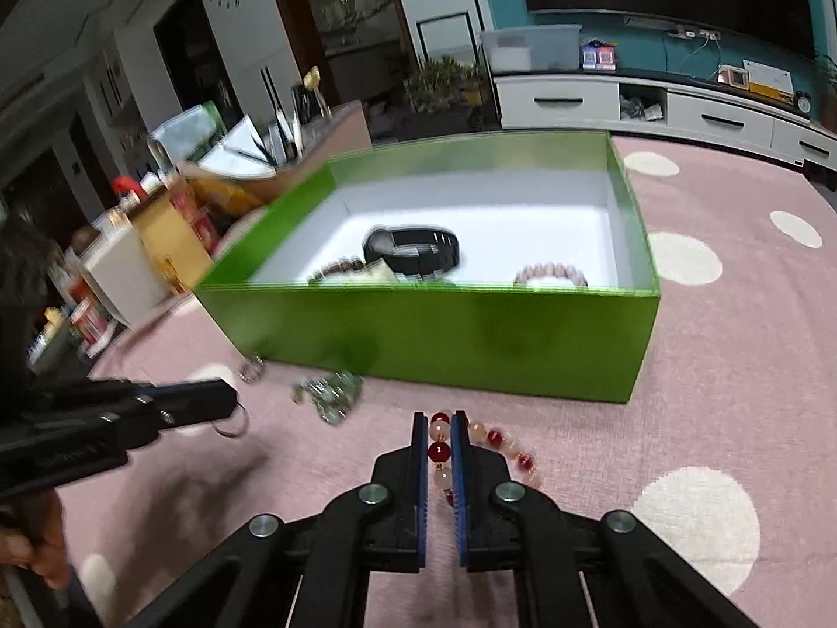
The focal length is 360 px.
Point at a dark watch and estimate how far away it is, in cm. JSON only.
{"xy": [418, 258], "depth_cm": 25.0}
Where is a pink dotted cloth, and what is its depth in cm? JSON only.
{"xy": [733, 414], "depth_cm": 14.0}
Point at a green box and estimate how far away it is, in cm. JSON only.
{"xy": [496, 335], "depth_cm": 15.2}
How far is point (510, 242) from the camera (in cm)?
27.8
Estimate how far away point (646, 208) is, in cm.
28.2
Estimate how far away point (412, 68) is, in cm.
173.6
